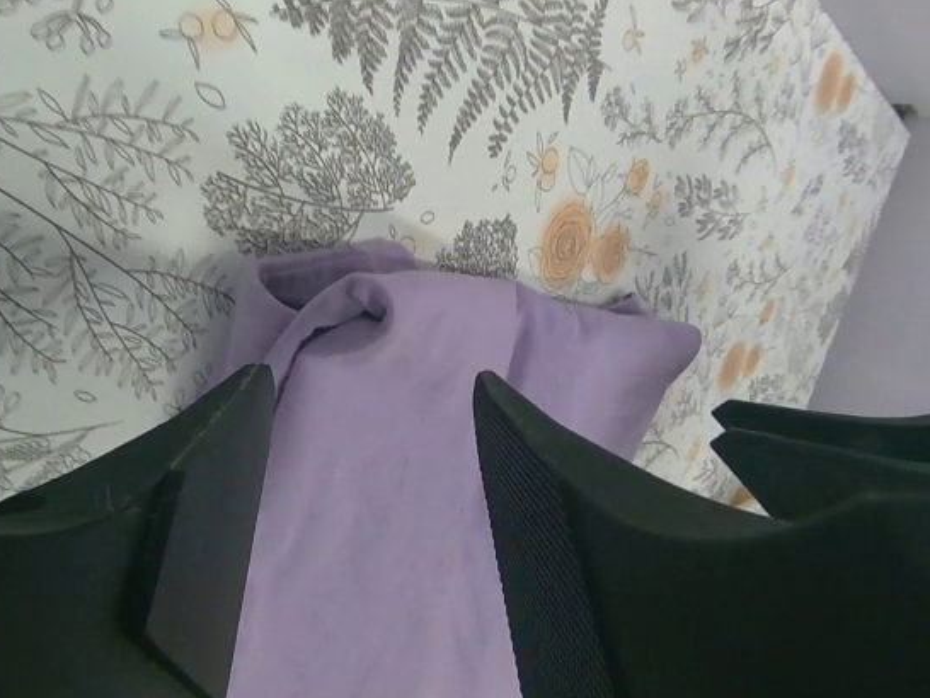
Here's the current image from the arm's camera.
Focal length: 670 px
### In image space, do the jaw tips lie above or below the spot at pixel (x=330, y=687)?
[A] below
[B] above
B

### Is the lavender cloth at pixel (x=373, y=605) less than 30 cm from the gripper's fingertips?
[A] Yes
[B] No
A

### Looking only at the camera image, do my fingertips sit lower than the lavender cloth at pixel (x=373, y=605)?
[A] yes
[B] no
B

